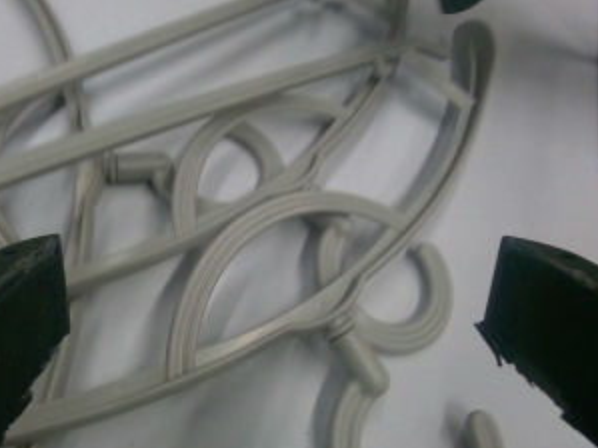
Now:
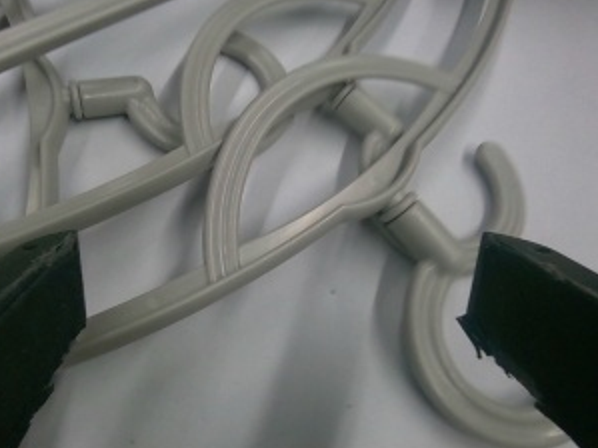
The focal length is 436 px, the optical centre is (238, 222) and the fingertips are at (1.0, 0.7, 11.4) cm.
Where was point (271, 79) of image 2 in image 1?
[263, 161]
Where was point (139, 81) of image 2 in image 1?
[163, 156]
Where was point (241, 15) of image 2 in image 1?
[236, 120]
